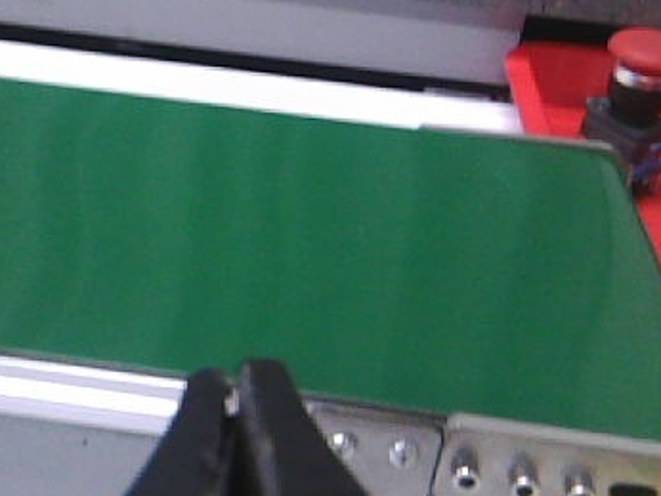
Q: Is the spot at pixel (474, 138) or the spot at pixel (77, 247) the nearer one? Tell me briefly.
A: the spot at pixel (77, 247)
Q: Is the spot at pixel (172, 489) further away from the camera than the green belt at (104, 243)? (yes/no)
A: no
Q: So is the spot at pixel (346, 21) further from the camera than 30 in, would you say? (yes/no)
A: no
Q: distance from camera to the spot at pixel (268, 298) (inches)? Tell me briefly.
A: It's roughly 10.8 in from the lens.
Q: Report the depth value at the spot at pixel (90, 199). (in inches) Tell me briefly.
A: Maybe 11.9 in.
